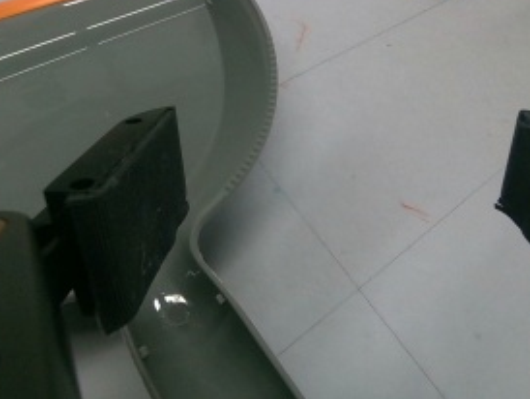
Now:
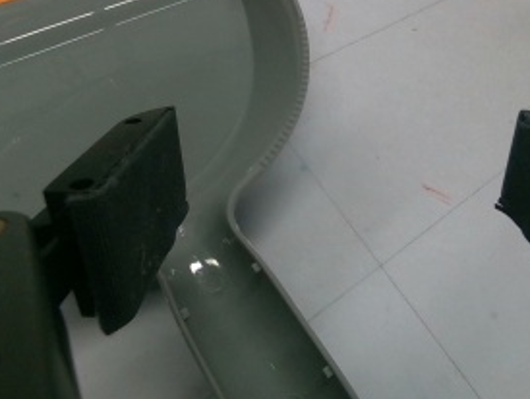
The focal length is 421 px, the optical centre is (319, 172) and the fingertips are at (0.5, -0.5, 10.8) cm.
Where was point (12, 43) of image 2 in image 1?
out of view
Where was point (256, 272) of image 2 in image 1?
[220, 303]
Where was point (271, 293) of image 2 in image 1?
[236, 325]
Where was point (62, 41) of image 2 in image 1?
[48, 60]
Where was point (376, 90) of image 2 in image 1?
[350, 107]
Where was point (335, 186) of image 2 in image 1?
[310, 208]
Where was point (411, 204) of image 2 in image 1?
[389, 223]
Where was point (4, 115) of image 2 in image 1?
out of view
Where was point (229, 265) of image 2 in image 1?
[193, 297]
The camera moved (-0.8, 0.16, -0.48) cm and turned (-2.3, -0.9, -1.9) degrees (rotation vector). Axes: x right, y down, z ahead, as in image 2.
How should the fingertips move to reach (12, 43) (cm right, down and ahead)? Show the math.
In image 1: out of view, so can't triangulate
Estimated depth ≈ 17.4 cm
Right of the camera = (x − centre x) × depth / focal length = (12 − 319) × 17.4 / 421 = -12.7 cm
Down from the camera = (y − centre y) × depth / focal length = (43 − 172) × 17.4 / 421 = -5.3 cm
Offset = (right, down, depth) − fingertips = (-12.7, -5.3, 17.4) − (0.5, -0.5, 10.8) = (-13.2, -4.8, 6.6) cm
Between the fingers? no
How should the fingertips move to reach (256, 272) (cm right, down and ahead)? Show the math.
In image 1: (220, 303)
Lens distortion: small
Without the rotation = (220, 303) rotated by (2.3, 0.9, 1.9) degrees = (224, 281)
Shift in x = 224 − 256 = -32 px
Pixels from centre = 224 − 319 = -95 px
Depth = (focal length × move right − pixels from centre × move ahead) / shift = (421 × (-0.8) − (-95) × (-0.48)) / (-32) = (-336.8 − 45.6) / (-32) = -382.4 / (-32) = 11.9 cm
Right of the camera = (x − centre x) × depth / focal length = (256 − 319) × 11.9 / 421 = -1.8 cm
Down from the camera = (y − centre y) × depth / focal length = (272 − 172) × 11.9 / 421 = 2.8 cm
Offset = (right, down, depth) − fingertips = (-1.8, 2.8, 11.9) − (0.5, -0.5, 10.8) = (-2.3, 3.3, 1.1) cm
Between the fingers? no
